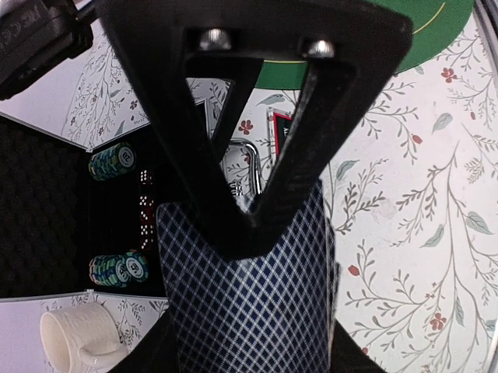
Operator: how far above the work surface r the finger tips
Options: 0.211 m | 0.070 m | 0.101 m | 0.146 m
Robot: 0.146 m
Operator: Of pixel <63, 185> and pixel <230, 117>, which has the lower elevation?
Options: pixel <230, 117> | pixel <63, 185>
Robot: pixel <63, 185>
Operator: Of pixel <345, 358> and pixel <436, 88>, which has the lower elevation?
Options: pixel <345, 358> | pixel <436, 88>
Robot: pixel <436, 88>
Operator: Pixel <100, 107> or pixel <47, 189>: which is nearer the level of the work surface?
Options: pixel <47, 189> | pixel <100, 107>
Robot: pixel <100, 107>
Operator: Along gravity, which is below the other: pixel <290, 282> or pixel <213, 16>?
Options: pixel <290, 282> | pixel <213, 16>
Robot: pixel <290, 282>
